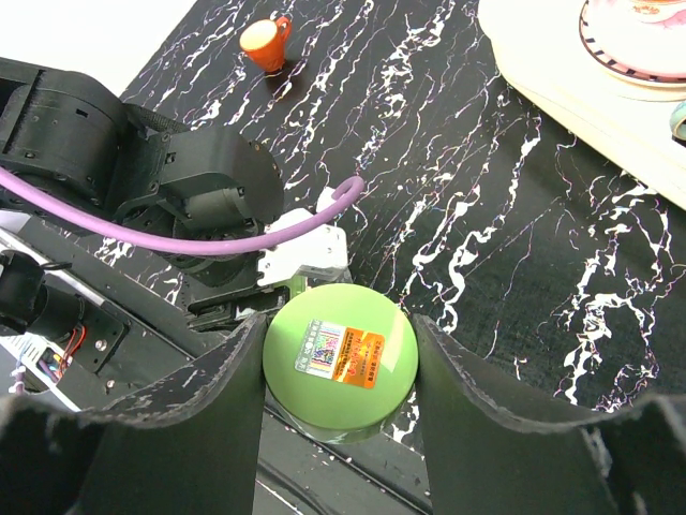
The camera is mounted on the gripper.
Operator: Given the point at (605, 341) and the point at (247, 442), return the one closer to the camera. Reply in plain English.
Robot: Pretty sure it's the point at (247, 442).
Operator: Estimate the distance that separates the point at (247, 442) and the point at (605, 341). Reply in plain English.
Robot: They're about 37.7 cm apart.
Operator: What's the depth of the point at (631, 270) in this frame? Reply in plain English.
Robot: 39.7 cm from the camera.
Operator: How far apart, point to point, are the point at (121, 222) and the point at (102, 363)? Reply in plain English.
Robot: Looks like 35.2 cm.
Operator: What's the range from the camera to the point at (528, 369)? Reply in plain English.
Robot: Roughly 38.9 cm.
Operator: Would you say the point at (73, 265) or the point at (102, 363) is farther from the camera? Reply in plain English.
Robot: I'd go with the point at (73, 265).
